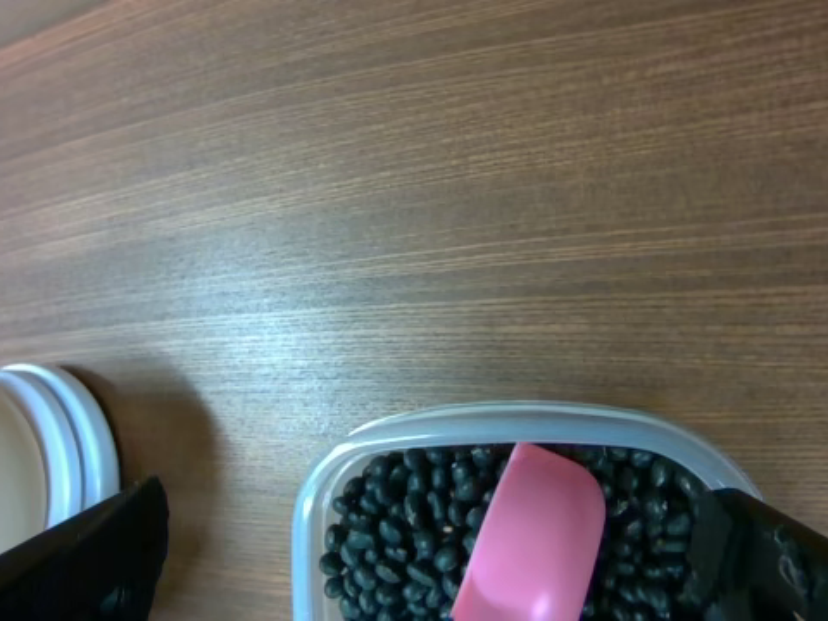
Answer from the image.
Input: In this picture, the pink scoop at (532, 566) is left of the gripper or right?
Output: right
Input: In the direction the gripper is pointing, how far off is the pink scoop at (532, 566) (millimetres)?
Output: about 47 millimetres
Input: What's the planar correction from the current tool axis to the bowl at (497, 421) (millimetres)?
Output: 19 millimetres to the right and 39 millimetres down
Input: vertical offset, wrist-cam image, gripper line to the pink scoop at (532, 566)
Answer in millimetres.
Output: 67 millimetres down
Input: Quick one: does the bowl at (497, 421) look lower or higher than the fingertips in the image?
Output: higher
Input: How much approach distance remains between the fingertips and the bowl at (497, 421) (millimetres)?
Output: about 81 millimetres
